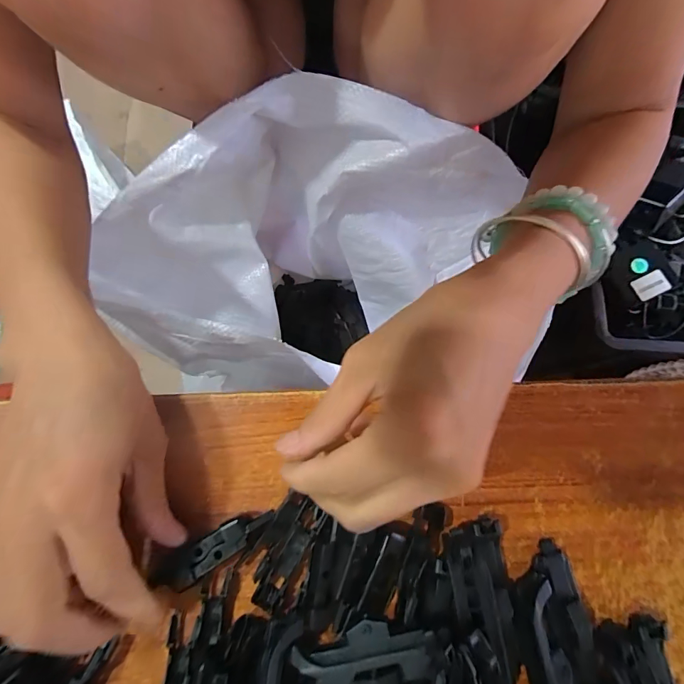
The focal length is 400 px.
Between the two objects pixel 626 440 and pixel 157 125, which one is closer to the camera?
pixel 626 440

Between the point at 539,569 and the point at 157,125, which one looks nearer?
the point at 539,569

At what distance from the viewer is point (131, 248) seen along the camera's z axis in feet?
1.046

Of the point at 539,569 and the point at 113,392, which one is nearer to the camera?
the point at 113,392

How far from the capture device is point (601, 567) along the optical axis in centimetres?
21.0

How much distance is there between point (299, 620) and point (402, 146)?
10.72 inches

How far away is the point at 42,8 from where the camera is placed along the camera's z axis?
159mm

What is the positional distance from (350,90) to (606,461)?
26.2 centimetres

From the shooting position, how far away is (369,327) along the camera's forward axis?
0.452m

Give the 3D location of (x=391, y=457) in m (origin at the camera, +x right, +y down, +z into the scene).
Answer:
(0.016, 0.038, 0.131)

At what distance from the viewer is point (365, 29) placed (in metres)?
0.217

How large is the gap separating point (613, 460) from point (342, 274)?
0.286 m

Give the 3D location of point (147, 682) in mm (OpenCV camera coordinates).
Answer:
(-94, 165, 194)

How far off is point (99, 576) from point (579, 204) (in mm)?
271

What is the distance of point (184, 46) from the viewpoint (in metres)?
0.206

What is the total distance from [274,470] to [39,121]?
27.3 centimetres

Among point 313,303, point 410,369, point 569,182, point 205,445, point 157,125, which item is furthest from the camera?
point 157,125

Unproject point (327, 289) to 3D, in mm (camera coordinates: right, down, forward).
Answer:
(-18, -63, 481)

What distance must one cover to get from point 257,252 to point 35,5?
20.4 centimetres

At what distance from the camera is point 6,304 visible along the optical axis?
200 millimetres

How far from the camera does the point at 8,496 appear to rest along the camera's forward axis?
153 millimetres

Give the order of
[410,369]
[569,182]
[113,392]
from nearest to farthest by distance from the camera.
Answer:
[410,369]
[113,392]
[569,182]

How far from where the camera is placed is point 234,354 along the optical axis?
30.1 cm
